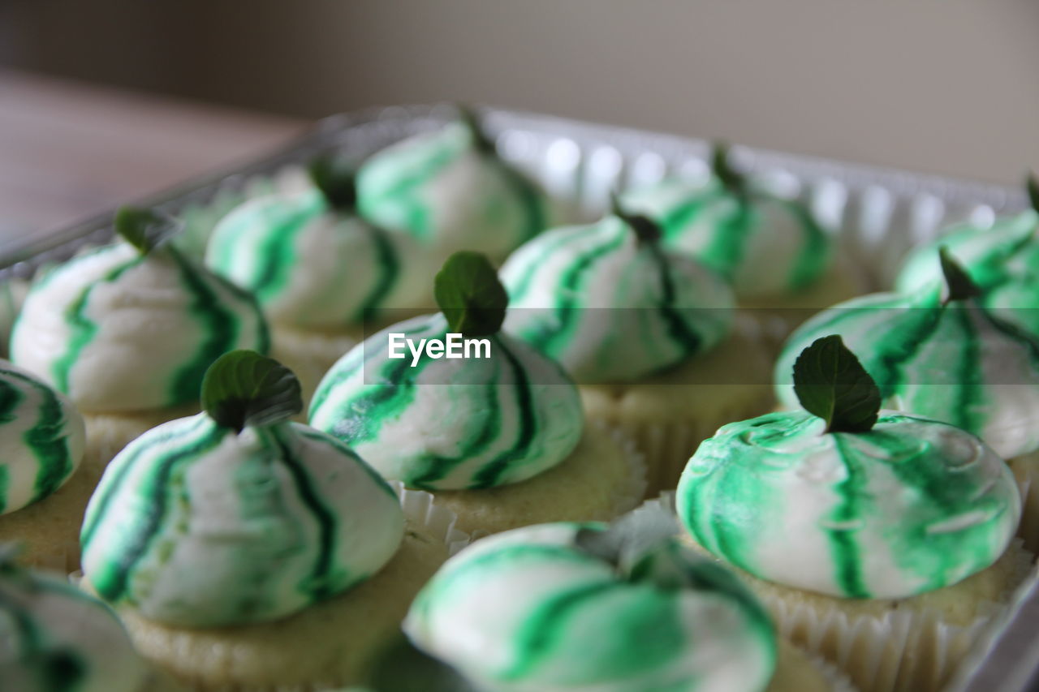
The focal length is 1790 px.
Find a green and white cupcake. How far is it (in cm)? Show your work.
Location: (252, 541)
Edge pixels: (112, 461), (396, 629)
Span in pixels = √((396 - 112)² + (629 - 461)²) = 330 px
Physical span ≈ 5.9 cm
Depth = focal length × physical span / span in pixels = 1790 × 5.9 / 330 = 32.0 cm
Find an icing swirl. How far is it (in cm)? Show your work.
Location: (851, 502)
Edge pixels: (679, 492), (1019, 514)
Span in pixels = √((1019 - 679)² + (514 - 492)²) = 341 px
Physical span ≈ 6.3 cm
Depth = focal length × physical span / span in pixels = 1790 × 6.3 / 341 = 33.1 cm
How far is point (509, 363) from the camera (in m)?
0.370
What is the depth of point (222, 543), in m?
0.313
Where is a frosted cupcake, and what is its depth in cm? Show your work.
Location: (475, 414)
Edge pixels: (359, 346), (634, 505)
Span in pixels = √((634 - 359)² + (505 - 346)²) = 318 px
Physical span ≈ 6.5 cm
Depth = focal length × physical span / span in pixels = 1790 × 6.5 / 318 = 36.6 cm
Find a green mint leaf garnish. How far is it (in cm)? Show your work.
Location: (249, 391)
Edge pixels: (201, 387), (301, 395)
Span in pixels = √((301 - 201)² + (395 - 387)²) = 100 px
Physical span ≈ 1.8 cm
Depth = focal length × physical span / span in pixels = 1790 × 1.8 / 100 = 32.2 cm
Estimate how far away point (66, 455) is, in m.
0.359
